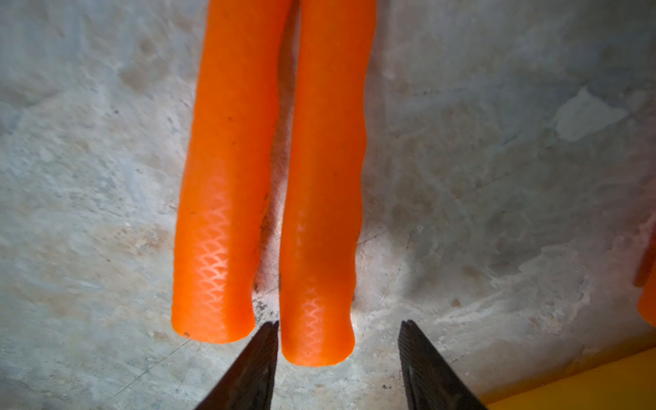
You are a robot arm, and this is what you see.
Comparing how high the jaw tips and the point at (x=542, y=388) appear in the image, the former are higher.
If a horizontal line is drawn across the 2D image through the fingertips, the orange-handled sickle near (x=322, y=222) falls above it.
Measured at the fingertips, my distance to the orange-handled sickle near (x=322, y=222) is 0.050m.
